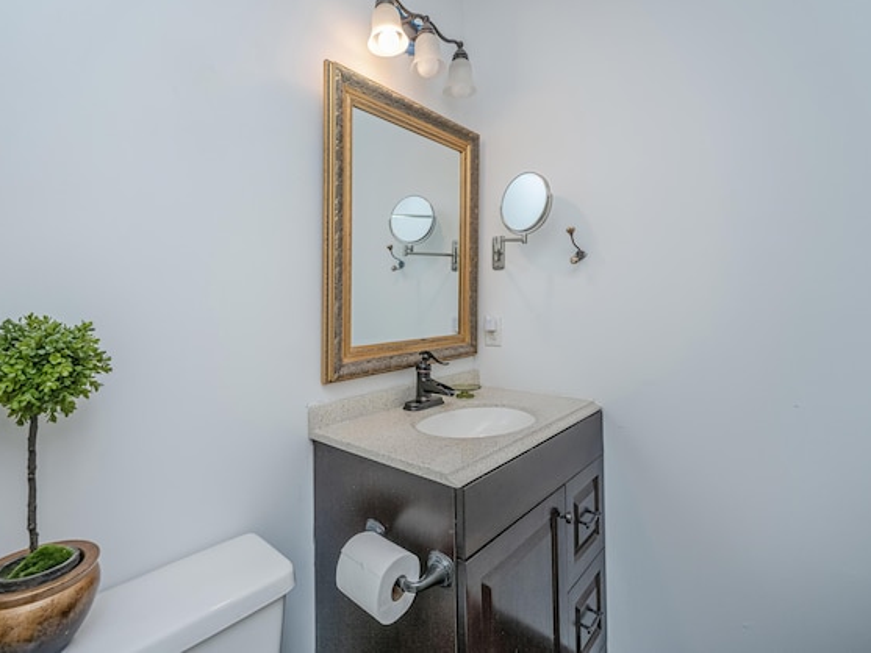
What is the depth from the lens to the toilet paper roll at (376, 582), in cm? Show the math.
Edges: (340, 551), (414, 601)
Actual size across the line of sight ~ 17.0 cm
Apparent size = sqrt((414 - 340)**2 + (601 - 551)**2) = 89 px
Focal length ~ 410 px
Depth = focal length * actual size / apparent size = 410 * 17.0 / 89 = 78.3 cm
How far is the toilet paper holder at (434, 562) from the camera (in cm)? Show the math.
Edges: (365, 530), (454, 575)
Actual size across the line of sight ~ 19.5 cm
Apparent size = sqrt((454 - 365)**2 + (575 - 530)**2) = 100 px
Depth = focal length * actual size / apparent size = 410 * 19.5 / 100 = 80.0 cm
